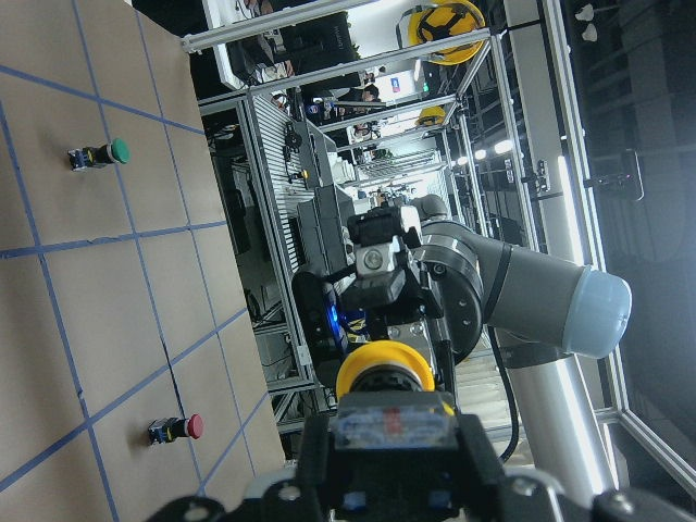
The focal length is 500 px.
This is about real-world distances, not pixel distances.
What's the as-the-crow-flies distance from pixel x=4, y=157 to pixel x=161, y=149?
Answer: 45.3 cm
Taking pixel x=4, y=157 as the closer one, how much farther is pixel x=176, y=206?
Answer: 45.6 cm
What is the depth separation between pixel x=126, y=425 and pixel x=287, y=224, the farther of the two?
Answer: 133.5 cm
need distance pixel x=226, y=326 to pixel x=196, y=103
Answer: 58.6 cm
